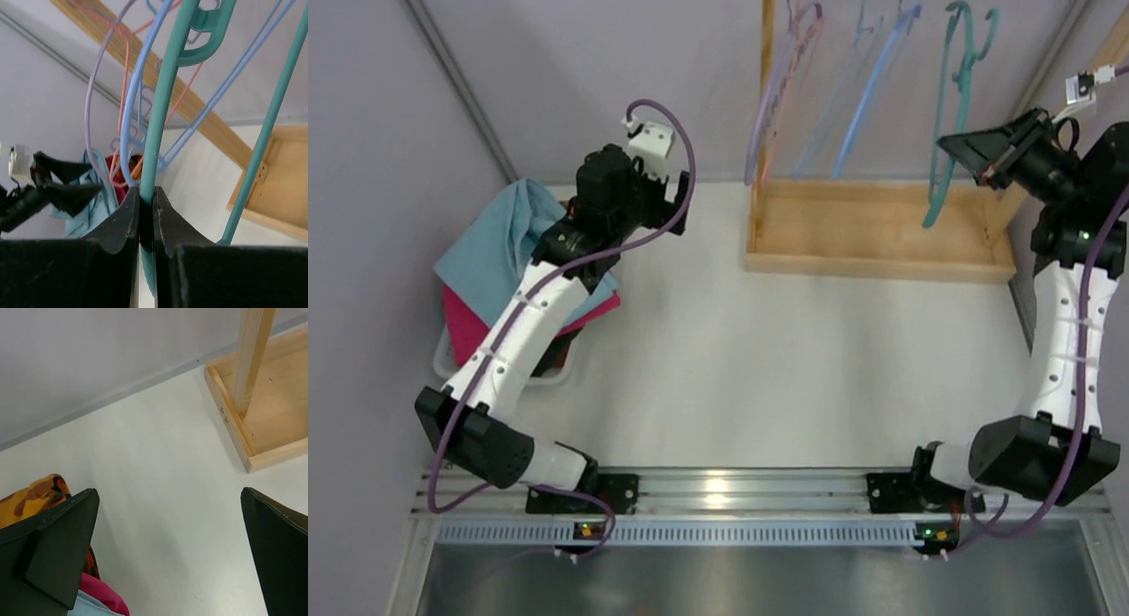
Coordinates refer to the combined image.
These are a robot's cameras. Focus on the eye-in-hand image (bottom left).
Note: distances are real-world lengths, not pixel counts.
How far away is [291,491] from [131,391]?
1.297 feet

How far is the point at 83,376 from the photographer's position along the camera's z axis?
51.9 cm

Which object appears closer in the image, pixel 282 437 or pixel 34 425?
pixel 282 437

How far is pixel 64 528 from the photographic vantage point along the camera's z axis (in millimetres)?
107

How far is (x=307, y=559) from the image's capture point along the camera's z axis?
0.07 meters

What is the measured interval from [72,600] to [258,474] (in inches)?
16.39

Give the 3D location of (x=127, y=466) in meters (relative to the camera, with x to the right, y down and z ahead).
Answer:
(-0.054, 0.010, 0.518)

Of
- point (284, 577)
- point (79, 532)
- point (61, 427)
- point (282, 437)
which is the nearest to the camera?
point (284, 577)

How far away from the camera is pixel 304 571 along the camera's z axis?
0.08 metres

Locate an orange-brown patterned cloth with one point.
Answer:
(22,503)

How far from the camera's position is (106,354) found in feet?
1.61

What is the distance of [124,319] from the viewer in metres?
0.44

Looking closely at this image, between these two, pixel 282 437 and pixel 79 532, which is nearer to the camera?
pixel 79 532

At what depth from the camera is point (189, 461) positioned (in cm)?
49.4

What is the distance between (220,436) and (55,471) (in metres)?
0.36

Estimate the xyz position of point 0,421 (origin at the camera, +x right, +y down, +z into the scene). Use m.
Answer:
(-0.328, -0.086, 0.548)

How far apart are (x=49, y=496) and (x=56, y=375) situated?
0.934 feet

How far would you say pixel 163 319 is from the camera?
0.47 meters
